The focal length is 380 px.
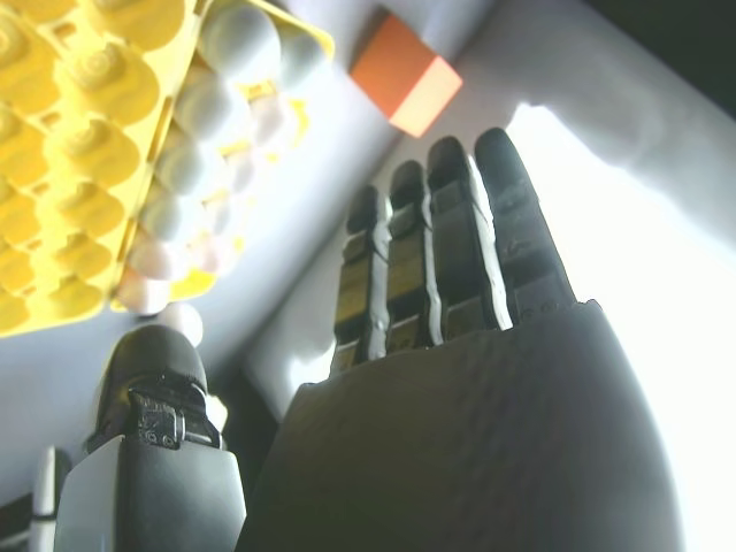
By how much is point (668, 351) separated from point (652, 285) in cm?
8.4

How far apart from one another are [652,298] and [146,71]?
55.4cm

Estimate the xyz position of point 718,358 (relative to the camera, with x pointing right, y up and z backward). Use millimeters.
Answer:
(383, -76, -441)

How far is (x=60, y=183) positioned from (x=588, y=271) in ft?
1.808

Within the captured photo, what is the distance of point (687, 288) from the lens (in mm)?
465

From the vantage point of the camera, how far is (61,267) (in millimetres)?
228

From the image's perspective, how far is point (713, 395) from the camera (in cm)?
43.9

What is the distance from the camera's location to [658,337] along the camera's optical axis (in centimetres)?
47.7

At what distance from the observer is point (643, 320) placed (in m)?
0.488

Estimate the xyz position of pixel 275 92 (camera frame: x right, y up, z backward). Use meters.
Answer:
(-0.069, 0.117, -0.220)

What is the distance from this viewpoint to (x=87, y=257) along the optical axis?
0.232 meters

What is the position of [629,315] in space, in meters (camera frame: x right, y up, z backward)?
(0.309, -0.029, -0.496)

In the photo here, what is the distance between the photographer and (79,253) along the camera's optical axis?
0.230 meters

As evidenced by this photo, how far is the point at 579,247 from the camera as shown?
525 millimetres

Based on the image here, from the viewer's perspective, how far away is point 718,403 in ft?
1.430
